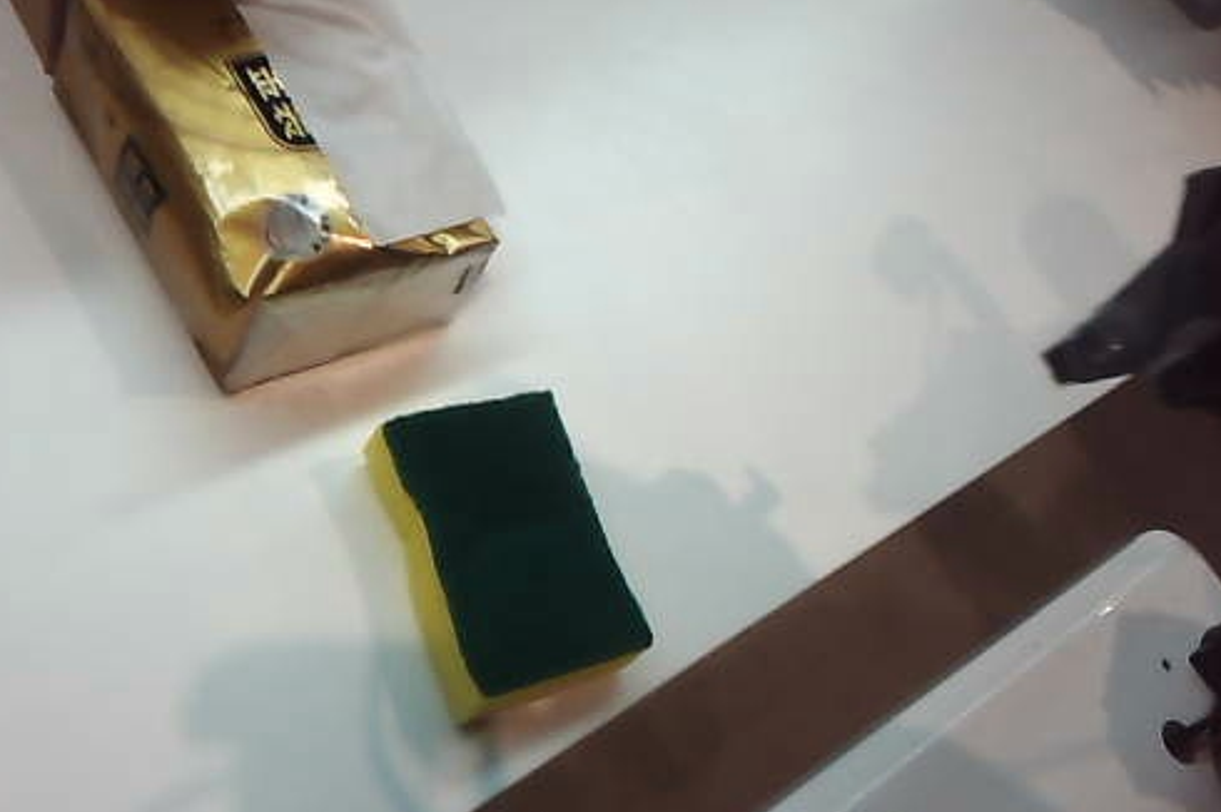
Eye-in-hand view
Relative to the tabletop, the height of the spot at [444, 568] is 2.8 cm.
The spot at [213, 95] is 6.2 cm above the tabletop.
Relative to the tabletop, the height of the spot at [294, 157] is 6.4 cm.
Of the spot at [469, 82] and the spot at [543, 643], the spot at [543, 643] is higher.
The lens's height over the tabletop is 36.0 cm.
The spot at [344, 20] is 6.1 cm above the tabletop.
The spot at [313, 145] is 6.4 cm above the tabletop.
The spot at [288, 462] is 0.0 cm above the tabletop.
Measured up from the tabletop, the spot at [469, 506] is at 2.6 cm.
